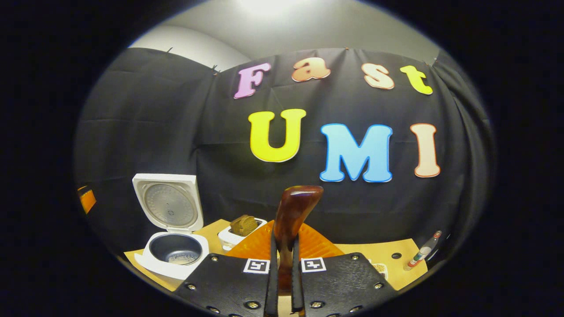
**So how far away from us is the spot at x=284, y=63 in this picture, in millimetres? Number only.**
770

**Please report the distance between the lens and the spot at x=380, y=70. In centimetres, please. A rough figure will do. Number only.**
53

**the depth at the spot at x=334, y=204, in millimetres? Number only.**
623

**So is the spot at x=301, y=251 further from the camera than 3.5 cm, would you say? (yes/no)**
Yes

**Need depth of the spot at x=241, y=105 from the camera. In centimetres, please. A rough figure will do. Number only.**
88

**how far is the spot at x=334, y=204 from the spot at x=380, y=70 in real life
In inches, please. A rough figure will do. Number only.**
37

